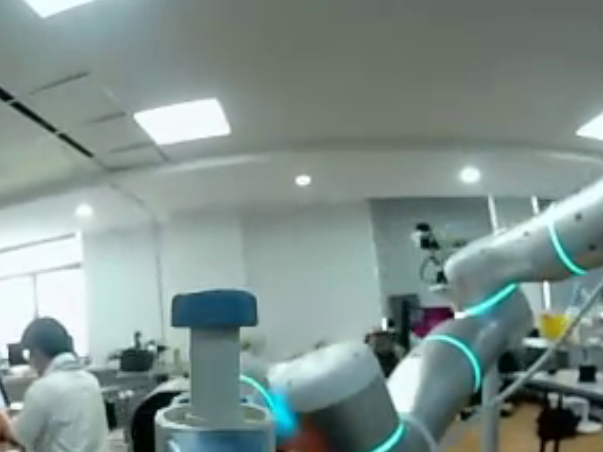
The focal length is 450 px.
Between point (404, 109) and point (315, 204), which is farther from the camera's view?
point (315, 204)

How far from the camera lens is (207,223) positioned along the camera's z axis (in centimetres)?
531.1

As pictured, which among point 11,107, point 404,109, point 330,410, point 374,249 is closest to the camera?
point 330,410

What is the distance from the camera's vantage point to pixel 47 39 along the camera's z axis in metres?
1.894

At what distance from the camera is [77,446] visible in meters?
1.511

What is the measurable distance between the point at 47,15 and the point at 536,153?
13.639 feet

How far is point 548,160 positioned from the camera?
416.4cm

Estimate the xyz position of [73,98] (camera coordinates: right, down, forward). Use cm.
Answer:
(-135.8, -88.4, 252.3)

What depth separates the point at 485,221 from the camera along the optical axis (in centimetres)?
572.4

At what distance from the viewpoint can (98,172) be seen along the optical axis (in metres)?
3.807

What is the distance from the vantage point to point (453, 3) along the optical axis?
6.849 feet

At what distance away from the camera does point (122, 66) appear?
2.343 metres

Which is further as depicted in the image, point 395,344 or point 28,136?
point 395,344

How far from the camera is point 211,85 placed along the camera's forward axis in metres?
2.781

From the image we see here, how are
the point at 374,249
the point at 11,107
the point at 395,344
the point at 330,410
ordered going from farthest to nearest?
the point at 374,249
the point at 395,344
the point at 11,107
the point at 330,410

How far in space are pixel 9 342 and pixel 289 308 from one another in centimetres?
359.5

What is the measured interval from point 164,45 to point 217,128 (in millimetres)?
1125

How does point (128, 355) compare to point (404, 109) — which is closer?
point (128, 355)

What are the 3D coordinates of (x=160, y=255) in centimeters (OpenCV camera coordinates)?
(-165.9, 32.5, 516.2)

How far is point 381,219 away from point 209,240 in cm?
210.8

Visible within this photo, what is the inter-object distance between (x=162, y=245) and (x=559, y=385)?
4.446 m

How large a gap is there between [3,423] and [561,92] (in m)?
4.021

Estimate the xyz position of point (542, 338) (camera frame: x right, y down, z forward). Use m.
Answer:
(2.829, 1.075, 4.586)
